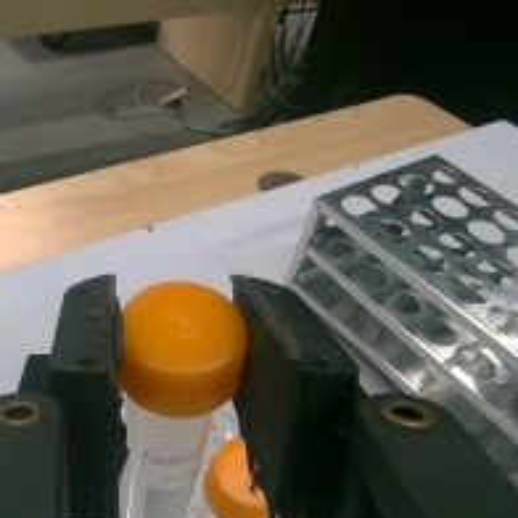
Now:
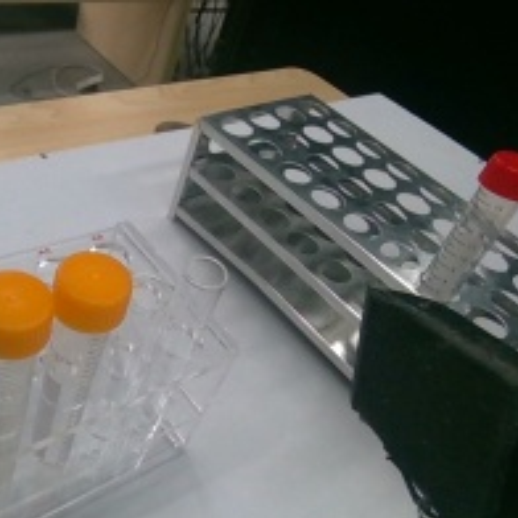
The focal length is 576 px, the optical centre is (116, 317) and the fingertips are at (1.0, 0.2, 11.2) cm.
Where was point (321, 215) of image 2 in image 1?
[456, 304]
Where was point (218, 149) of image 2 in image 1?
[336, 225]
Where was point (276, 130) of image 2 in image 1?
[400, 204]
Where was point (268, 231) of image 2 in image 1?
[395, 315]
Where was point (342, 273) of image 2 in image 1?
[484, 369]
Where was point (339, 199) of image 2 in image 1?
[477, 284]
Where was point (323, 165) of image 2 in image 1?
[457, 241]
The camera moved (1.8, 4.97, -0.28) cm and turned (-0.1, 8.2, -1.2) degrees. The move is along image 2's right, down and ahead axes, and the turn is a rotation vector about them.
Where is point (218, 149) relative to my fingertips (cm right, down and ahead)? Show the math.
Match in image 1: (336, 225)
Lens distortion: small
With the camera's turn undone = (336, 225) rotated by (0.1, -8.2, 1.2) degrees = (248, 232)
Shift in y = 232 - 149 = 83 px
Pixels from centre = 232 - 317 = -85 px
Depth = (focal length * move down - pixels from centre * move ahead) / shift = (576 * 4.97 - (-85) * (-0.28)) / 83 = (2862.72 - 23.8) / 83 = 2838.92 / 83 = 34.2 cm
Right of the camera = (x - centre x) * depth / focal length = (218 - 116) * 34.2 / 576 = 6.1 cm
Down from the camera = (y - centre y) * depth / focal length = (149 - 317) * 34.2 / 576 = -10.0 cm
Offset = (right, down, depth) - fingertips = (6.1, -10.0, 34.2) - (1.0, 0.2, 11.2) = (5.1, -10.2, 23.0) cm
Is that point where the fingertips would close? no
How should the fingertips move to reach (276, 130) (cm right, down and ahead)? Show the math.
Match in image 1: (400, 204)
Lens distortion: small
With the camera's turn undone = (400, 204) rotated by (0.1, -8.2, 1.2) degrees = (306, 214)
Shift in y = 214 - 130 = 84 px
Pixels from centre = 214 - 317 = -103 px
Depth = (focal length * move down - pixels from centre * move ahead) / shift = (576 * 4.97 - (-103) * (-0.28)) / 84 = (2862.72 - 28.84) / 84 = 2833.88 / 84 = 33.7 cm
Right of the camera = (x - centre x) * depth / focal length = (276 - 116) * 33.7 / 576 = 9.4 cm
Down from the camera = (y - centre y) * depth / focal length = (130 - 317) * 33.7 / 576 = -10.9 cm
Offset = (right, down, depth) - fingertips = (9.4, -10.9, 33.7) - (1.0, 0.2, 11.2) = (8.4, -11.1, 22.5) cm
Is that point where the fingertips would close? no
